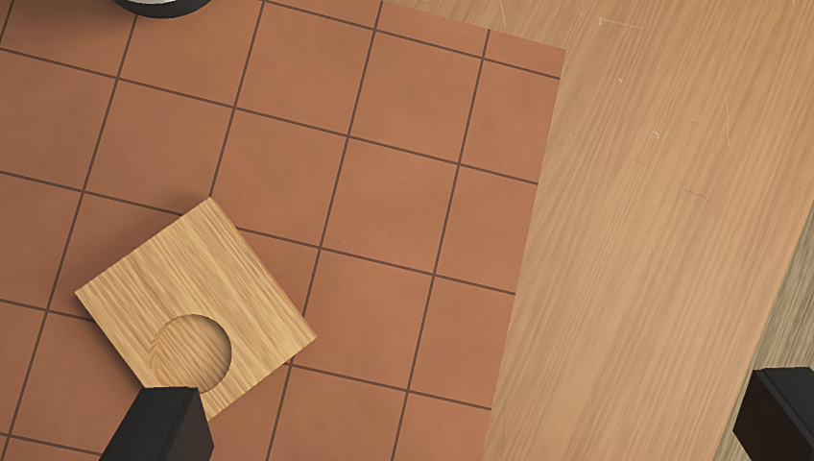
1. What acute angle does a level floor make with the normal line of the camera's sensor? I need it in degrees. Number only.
82
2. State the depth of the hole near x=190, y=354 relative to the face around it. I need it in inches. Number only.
0.3
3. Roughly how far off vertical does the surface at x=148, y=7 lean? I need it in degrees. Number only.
0
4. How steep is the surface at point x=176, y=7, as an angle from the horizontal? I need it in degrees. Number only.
90
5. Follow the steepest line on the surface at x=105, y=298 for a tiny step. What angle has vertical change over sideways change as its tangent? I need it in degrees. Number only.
0
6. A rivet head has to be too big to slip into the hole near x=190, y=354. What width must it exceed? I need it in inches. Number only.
1.4
